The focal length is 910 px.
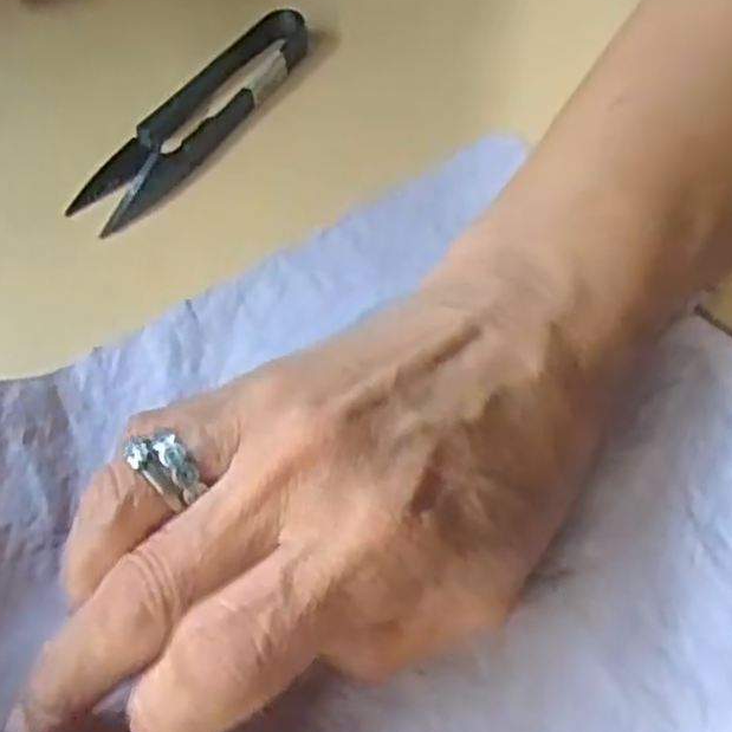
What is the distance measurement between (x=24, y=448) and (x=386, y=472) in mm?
95

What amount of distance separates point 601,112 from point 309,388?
0.106m

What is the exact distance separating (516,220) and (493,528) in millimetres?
79

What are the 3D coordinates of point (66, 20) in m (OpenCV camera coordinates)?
(-0.106, -0.123, 0.314)

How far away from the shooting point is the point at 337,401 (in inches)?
6.76

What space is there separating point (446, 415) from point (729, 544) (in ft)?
0.254

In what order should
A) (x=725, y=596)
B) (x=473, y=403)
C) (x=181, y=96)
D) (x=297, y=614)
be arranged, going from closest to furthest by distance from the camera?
(x=297, y=614), (x=473, y=403), (x=725, y=596), (x=181, y=96)

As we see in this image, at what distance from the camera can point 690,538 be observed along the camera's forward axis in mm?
208

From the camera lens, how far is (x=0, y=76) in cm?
29.6

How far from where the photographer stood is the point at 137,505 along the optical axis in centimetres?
16.7

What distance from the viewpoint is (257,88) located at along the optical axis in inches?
11.19

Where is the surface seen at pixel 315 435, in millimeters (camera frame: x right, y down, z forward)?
(-9, 13, 165)

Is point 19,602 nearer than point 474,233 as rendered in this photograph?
Yes

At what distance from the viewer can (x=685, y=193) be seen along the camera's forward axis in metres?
0.213

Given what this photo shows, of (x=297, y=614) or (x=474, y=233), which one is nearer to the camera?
(x=297, y=614)

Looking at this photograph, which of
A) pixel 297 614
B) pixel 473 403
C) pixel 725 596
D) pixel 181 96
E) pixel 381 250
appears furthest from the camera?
pixel 181 96

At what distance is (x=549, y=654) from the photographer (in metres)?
0.193

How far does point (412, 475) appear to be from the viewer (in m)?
0.166

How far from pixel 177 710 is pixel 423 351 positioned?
0.269 ft

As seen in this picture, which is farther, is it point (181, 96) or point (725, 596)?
point (181, 96)

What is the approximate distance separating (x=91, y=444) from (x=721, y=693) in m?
0.149

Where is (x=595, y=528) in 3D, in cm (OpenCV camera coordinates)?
(5.0, 3.5, 20.7)

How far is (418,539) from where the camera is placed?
0.162 metres
